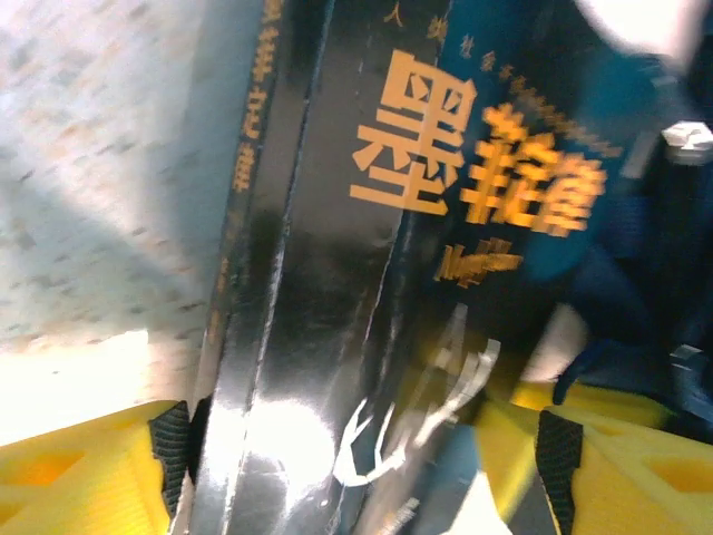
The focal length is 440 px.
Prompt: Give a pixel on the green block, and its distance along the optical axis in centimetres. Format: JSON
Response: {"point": null, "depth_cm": null}

Prompt: Camera distance of the books located at (334, 279)? In centimetres, please. Format: JSON
Response: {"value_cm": 8.7}

Prompt: Kindly provide the distance between point (271, 284) and point (428, 201). In centimetres, please. Format: JSON
Response: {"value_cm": 3.9}

